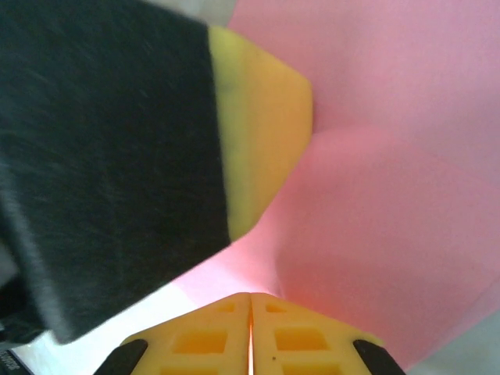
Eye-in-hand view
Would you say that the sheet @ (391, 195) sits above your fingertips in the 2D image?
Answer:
Yes.
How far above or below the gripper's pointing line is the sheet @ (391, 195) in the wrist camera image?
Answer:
39 millimeters up.
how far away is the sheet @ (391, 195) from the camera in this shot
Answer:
75 millimeters.
